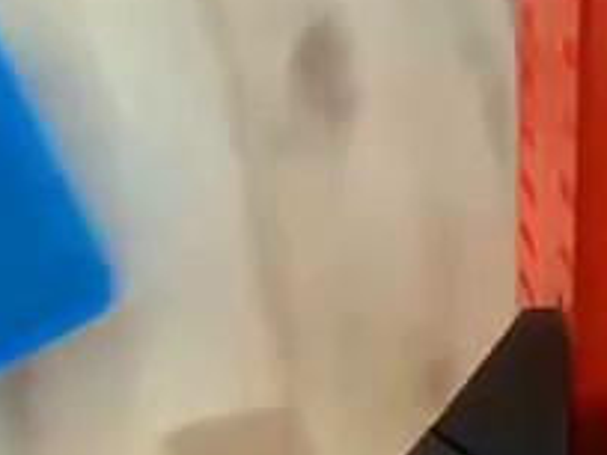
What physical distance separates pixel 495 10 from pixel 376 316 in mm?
108

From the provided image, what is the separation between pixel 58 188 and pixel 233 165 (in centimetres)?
5.2

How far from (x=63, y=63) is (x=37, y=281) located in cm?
6.9

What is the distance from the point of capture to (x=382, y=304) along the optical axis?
1.004 ft

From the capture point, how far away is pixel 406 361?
11.96 inches

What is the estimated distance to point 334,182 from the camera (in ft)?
1.020

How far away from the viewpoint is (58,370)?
0.312 m

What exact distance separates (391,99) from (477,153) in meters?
0.033

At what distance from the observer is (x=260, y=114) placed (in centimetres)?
31.5

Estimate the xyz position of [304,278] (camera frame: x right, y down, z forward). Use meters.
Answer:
(0.002, 0.016, 0.309)

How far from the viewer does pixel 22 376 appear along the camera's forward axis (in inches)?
12.30

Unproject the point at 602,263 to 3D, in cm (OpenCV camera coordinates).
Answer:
(2.6, 0.3, 8.2)

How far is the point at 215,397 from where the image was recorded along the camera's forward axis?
30.7cm

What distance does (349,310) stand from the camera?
12.08 inches

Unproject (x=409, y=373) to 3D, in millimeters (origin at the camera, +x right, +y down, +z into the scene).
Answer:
(34, 45, 303)

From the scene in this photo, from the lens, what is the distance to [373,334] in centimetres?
30.5

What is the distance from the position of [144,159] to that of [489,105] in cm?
11.1
